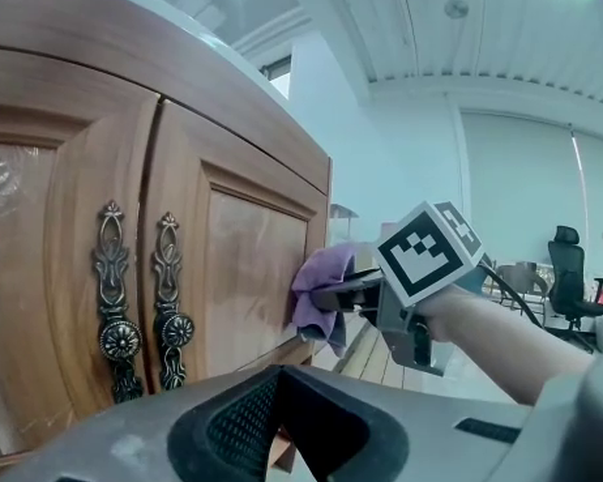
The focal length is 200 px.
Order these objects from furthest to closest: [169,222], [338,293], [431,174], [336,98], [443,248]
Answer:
[336,98], [431,174], [338,293], [443,248], [169,222]

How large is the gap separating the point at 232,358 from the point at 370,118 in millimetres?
2905

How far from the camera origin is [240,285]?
0.591 ft

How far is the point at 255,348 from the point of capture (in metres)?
0.20

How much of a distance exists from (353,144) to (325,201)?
2.44 m

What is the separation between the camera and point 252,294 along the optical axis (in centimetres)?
19.6

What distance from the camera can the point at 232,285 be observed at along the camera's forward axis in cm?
17.2

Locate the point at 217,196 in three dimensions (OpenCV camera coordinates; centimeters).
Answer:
(-6.8, -3.8, 15.3)

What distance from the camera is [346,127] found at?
2440 mm

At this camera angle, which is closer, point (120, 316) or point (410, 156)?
point (120, 316)

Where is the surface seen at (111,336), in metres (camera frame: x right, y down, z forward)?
(-0.092, 0.044, 0.063)

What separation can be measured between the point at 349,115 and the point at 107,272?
117.57 inches

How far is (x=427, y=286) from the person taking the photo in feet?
0.46

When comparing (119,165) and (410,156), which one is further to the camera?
(410,156)

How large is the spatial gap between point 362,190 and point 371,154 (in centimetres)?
45.8

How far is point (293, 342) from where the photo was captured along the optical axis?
0.888 ft

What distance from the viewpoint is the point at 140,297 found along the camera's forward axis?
0.09m

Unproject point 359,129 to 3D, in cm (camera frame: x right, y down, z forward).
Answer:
(75.0, -141.3, 237.2)

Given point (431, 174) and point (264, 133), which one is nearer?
point (264, 133)

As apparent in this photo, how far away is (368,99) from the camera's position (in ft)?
7.67

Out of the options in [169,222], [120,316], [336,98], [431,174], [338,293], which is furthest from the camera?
[336,98]

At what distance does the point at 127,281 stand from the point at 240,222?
110mm

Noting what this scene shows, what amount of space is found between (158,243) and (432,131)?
2876 millimetres
